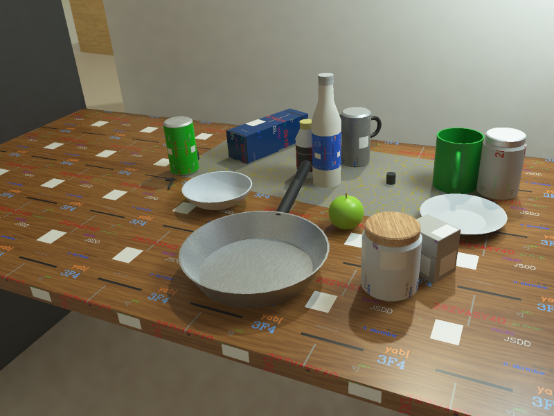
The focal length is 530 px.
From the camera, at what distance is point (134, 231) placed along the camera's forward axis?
0.999 metres

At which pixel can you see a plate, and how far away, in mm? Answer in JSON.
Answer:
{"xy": [466, 213], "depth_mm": 983}

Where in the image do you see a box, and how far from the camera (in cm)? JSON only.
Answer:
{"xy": [264, 136], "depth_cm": 125.5}

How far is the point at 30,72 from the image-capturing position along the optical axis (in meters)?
1.512

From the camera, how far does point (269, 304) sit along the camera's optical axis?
779 mm

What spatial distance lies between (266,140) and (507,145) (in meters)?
0.539

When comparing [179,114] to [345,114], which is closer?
[345,114]

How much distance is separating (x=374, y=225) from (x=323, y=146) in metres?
0.352

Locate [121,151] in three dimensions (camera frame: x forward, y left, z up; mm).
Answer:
(1364, 401, 146)

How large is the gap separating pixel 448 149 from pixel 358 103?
0.550 metres

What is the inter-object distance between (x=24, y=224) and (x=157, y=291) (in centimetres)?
39.4

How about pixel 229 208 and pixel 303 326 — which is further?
pixel 229 208

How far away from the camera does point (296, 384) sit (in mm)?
1471

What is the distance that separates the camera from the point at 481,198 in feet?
3.265

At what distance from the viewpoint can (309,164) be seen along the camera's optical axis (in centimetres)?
105.7

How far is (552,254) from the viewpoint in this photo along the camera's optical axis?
2.825 feet

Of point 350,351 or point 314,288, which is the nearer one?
point 350,351

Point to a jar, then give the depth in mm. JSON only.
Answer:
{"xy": [501, 163], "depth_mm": 984}

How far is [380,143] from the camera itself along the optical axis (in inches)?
51.84

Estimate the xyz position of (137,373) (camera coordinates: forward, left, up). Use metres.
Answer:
(1.541, 0.407, -0.481)
